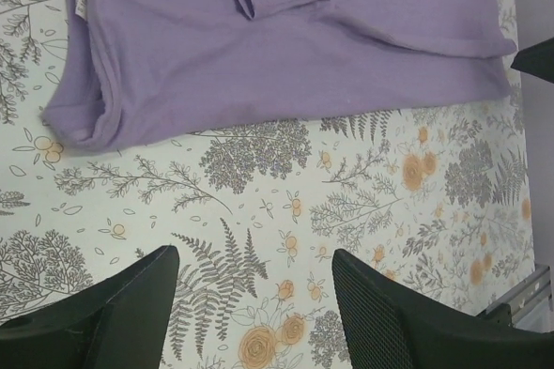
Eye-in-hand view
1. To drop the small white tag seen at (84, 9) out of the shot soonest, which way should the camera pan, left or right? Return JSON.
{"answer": "right"}
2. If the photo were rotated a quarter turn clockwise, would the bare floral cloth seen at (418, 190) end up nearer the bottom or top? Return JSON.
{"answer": "bottom"}
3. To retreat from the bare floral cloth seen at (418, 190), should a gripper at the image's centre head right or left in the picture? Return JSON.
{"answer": "left"}
